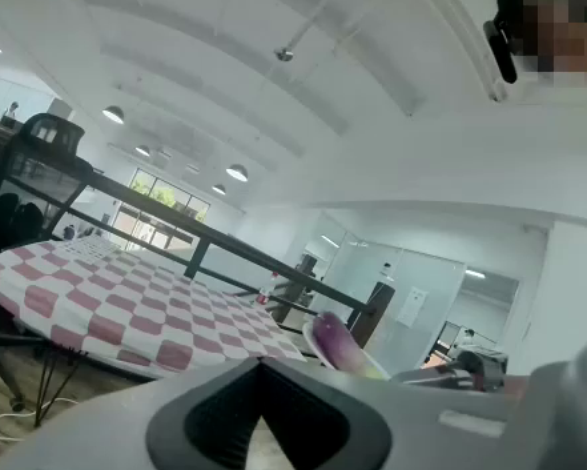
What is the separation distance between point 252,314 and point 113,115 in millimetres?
5242

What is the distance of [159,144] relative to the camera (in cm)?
527.2

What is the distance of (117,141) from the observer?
15.304ft

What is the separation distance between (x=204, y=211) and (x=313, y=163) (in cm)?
375.9

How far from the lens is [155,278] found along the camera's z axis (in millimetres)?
728

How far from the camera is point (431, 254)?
3.72m

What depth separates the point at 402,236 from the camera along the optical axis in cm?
428.3

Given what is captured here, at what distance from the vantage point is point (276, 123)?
420.0cm

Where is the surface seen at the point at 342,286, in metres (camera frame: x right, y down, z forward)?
(1.283, 1.299, 5.066)

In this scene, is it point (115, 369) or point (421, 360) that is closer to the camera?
point (115, 369)

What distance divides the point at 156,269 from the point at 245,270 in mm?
2014

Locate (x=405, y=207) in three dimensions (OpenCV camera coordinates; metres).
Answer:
(1.427, -0.376, 2.515)

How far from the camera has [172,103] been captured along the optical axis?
3878mm

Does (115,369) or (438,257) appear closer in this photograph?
(115,369)

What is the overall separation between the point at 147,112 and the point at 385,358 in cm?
782.7

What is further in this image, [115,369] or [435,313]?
[435,313]

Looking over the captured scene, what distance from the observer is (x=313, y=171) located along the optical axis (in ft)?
14.62
